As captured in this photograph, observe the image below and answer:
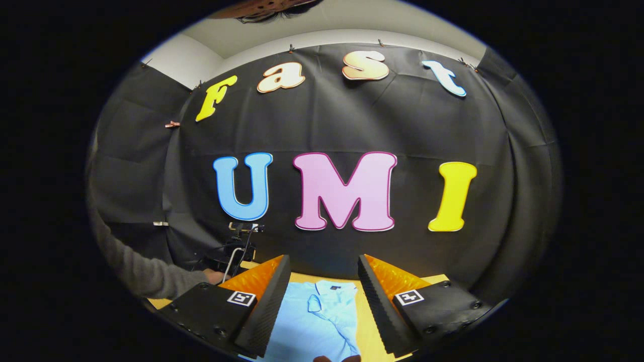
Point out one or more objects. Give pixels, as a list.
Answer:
- grey sleeve (146, 273)
- shirt (312, 322)

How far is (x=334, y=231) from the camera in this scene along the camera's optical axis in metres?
0.569

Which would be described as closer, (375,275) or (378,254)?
(375,275)

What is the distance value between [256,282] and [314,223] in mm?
491

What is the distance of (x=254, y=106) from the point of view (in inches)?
23.36

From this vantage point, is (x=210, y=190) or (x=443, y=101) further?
(x=210, y=190)

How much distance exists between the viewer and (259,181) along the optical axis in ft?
1.994

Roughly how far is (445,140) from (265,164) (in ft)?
2.312

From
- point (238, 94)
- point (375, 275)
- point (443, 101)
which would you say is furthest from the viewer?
point (238, 94)

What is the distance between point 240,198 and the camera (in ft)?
2.087

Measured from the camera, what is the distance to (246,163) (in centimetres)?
61.6

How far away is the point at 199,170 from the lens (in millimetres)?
666

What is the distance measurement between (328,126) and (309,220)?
0.393 metres

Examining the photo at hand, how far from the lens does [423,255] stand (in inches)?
20.07

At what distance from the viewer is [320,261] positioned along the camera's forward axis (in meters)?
0.626

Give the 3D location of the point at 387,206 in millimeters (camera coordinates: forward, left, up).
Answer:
(519, -224, -84)

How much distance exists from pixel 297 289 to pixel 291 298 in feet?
0.248

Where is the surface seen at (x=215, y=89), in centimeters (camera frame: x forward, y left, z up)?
(63.8, 65.2, 66.3)
